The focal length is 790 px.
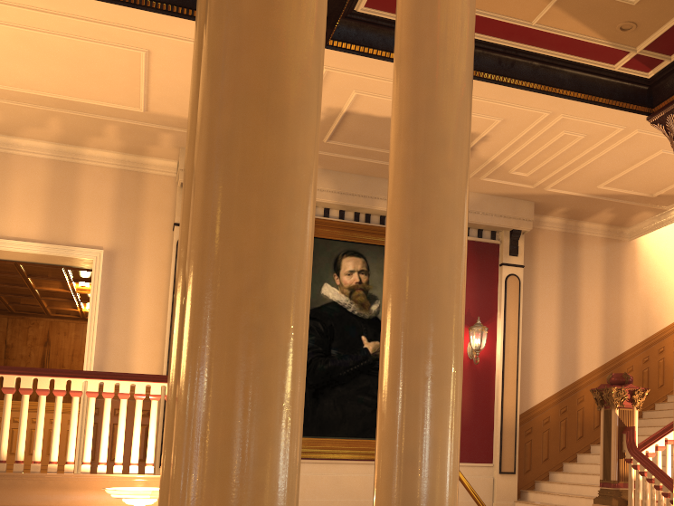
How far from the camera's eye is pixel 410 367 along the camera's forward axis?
310 cm

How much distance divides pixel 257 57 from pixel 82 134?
9.19 m

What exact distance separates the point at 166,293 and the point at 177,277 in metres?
8.35

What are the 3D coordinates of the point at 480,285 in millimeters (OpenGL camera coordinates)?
(2242, -491, -12137)

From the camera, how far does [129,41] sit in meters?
8.49

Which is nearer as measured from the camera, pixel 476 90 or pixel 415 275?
pixel 415 275

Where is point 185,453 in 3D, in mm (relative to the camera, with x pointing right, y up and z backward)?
(-392, -526, -2085)

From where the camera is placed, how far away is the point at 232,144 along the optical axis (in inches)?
88.7

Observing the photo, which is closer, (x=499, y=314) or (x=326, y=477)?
(x=326, y=477)

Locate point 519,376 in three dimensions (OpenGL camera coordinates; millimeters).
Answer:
(2846, -1879, -11839)

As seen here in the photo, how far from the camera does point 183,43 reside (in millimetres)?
8442

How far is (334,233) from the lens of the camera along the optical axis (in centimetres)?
1171

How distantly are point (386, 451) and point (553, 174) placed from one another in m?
8.63

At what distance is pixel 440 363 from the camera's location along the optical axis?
10.2 ft

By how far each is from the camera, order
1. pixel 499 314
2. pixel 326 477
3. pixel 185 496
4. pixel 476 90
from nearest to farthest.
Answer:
pixel 185 496, pixel 476 90, pixel 326 477, pixel 499 314

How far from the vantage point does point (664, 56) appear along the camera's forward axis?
24.8ft

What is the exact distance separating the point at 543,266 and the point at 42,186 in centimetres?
747

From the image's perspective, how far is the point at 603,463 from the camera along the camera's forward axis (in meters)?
8.23

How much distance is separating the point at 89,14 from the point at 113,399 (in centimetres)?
496

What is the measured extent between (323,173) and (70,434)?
223 inches

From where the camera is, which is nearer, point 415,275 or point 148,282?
point 415,275

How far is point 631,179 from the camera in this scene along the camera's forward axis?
435 inches

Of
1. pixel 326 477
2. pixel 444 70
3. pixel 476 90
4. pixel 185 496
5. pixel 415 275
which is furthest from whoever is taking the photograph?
pixel 326 477
